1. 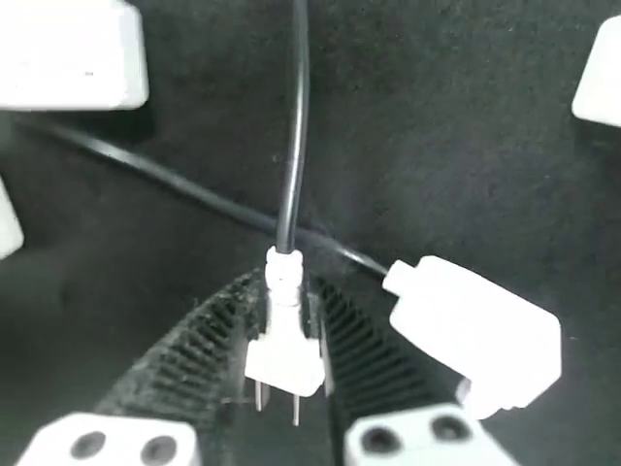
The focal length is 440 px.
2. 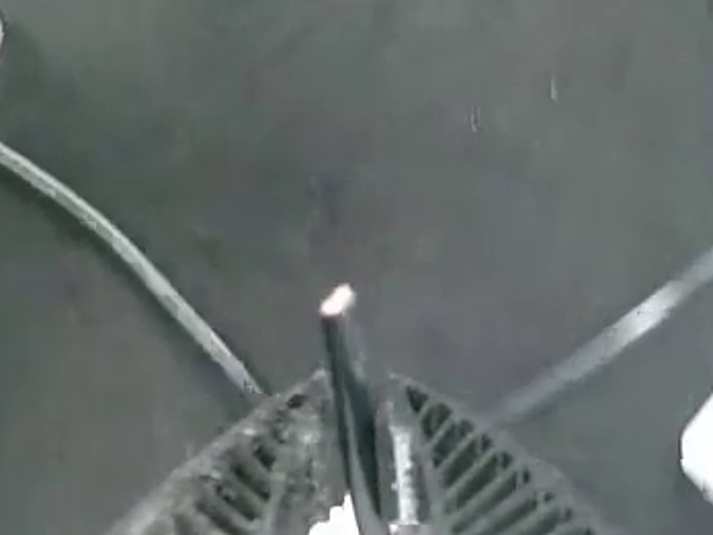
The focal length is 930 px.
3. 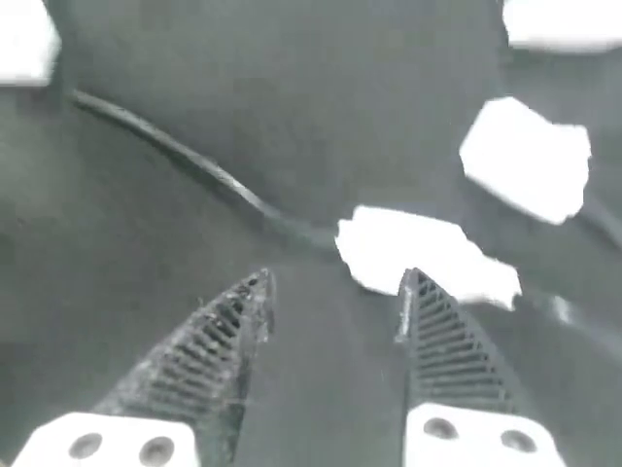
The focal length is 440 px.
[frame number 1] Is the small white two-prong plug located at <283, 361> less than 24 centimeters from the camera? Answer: Yes.
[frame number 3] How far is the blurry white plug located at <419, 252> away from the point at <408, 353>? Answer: 12.9 centimeters or so.
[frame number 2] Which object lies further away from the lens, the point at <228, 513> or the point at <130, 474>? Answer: The point at <130, 474>, it's more distant.
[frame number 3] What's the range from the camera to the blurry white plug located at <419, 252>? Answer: Its depth is about 21.9 centimeters.
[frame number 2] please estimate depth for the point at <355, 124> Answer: About 22.6 centimeters.
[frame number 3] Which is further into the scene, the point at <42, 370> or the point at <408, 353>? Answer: Looks like the point at <42, 370>.
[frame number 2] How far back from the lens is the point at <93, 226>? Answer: Maybe 21.4 centimeters.
